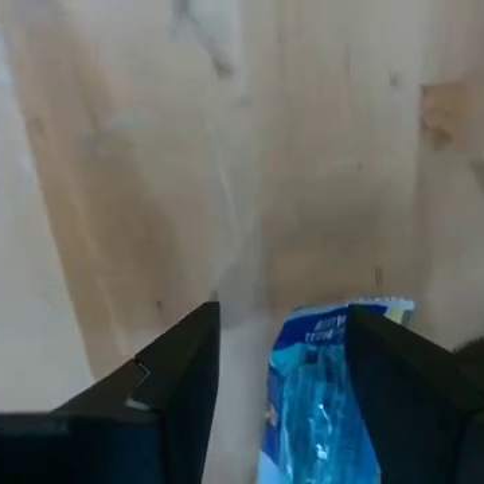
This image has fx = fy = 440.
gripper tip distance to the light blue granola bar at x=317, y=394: 19 mm
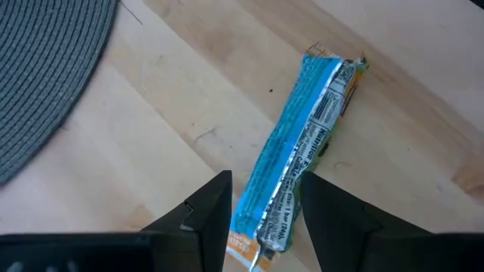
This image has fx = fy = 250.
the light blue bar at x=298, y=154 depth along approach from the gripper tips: 18 mm
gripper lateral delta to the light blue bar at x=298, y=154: right 18 mm
